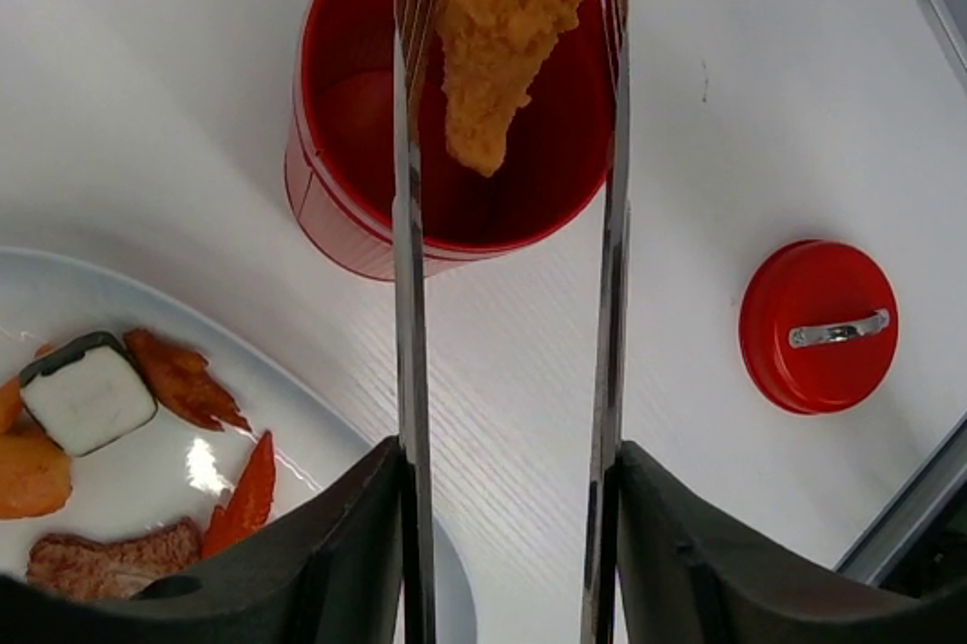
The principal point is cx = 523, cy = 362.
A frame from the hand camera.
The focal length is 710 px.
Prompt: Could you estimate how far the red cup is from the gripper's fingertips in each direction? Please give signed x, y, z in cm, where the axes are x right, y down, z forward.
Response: (-5.1, -7.2, 5.8)

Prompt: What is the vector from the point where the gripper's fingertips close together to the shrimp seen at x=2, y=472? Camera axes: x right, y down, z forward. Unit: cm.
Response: (-21.0, 2.6, 13.5)

